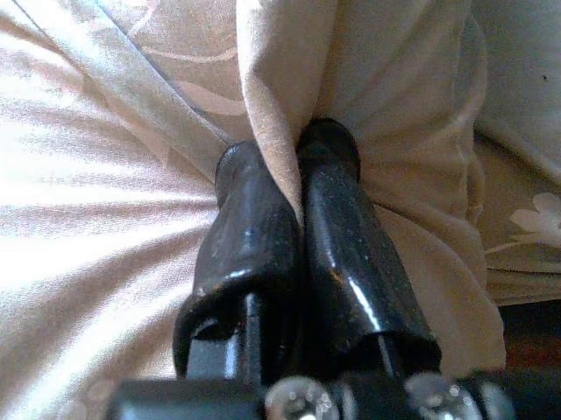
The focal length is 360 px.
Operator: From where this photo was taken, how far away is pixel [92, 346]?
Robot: ~7.7 centimeters
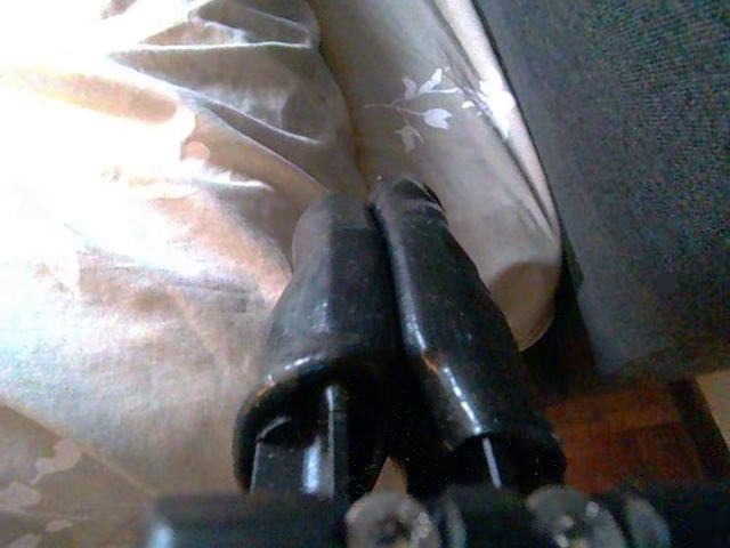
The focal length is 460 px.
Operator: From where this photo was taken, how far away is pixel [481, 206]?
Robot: ~32.7 centimeters
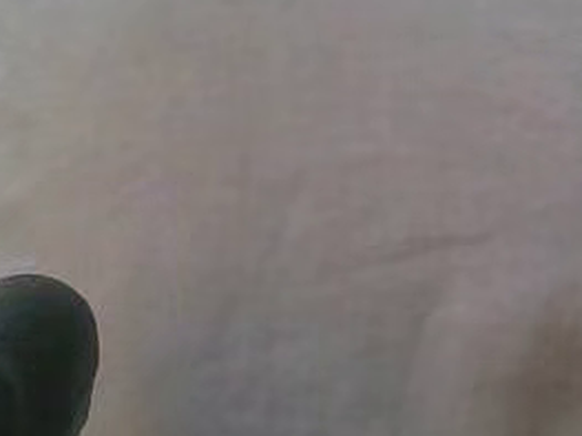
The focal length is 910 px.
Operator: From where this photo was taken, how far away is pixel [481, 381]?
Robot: ~13.0 centimeters
